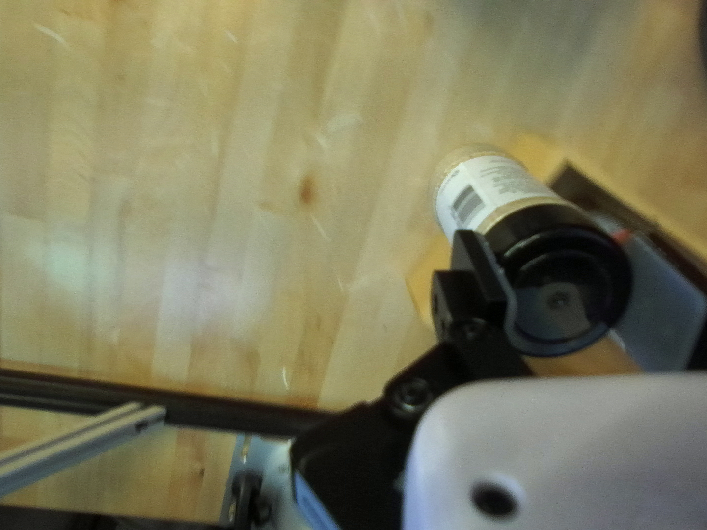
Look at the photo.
The black-lidded spice jar at (x=498, y=189) is how far from the camera? 180mm
For this photo, is the spot at (x=524, y=294) or the spot at (x=269, y=222) closer to the camera? the spot at (x=524, y=294)
Determine whether the spot at (x=166, y=339) or the spot at (x=514, y=215) is closer to the camera. the spot at (x=514, y=215)
Say the depth of the spot at (x=625, y=391). 89mm
Let me know the depth of the spot at (x=273, y=507). 465mm
Distance of the spot at (x=574, y=437) from the lens? 80mm
